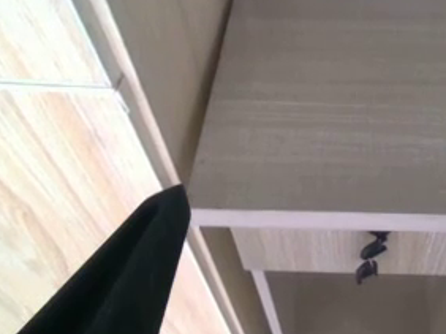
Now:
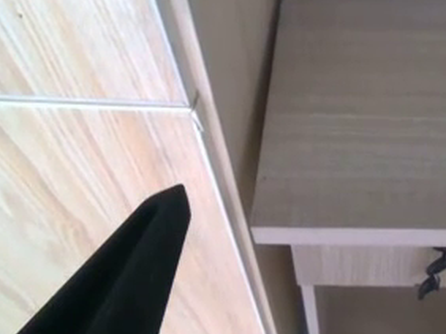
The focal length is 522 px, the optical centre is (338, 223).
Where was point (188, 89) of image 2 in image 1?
[110, 70]
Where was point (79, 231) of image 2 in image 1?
[27, 213]
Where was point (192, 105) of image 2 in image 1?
[114, 86]
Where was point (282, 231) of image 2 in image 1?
[219, 214]
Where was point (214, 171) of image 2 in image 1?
[147, 153]
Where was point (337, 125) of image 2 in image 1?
[279, 112]
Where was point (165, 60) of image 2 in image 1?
[81, 41]
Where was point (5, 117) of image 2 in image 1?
out of view
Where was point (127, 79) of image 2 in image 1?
[48, 60]
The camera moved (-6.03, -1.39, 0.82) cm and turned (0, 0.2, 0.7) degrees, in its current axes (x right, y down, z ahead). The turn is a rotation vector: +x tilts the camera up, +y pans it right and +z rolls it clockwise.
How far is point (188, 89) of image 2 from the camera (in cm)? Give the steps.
In image 1: (110, 70)
Lens distortion: small
Without the rotation = (110, 70) rotated by (0, -0.2, -0.7) degrees = (106, 73)
Disparity in x = 106 - 188 = -82 px
Pixels from centre = 106 - 338 = -232 px
Depth = (focal length × move right - pixels from centre × move ahead) / disparity = (522 × (-6.03) - (-232) × 0.82) / (-82) = (-3147.66 - (-190.24)) / (-82) = -2957.42 / (-82) = 36.1 cm
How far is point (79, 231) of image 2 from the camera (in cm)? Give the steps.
In image 1: (27, 213)
Lens distortion: small
Without the rotation = (27, 213) rotated by (0, -0.2, -0.7) degrees = (24, 217)
Disparity in x = 24 - 79 = -55 px
Pixels from centre = 24 - 338 = -314 px
Depth = (focal length × move right - pixels from centre × move ahead) / disparity = (522 × (-6.03) - (-314) × 0.82) / (-55) = (-3147.66 - (-257.48)) / (-55) = -2890.18 / (-55) = 52.5 cm
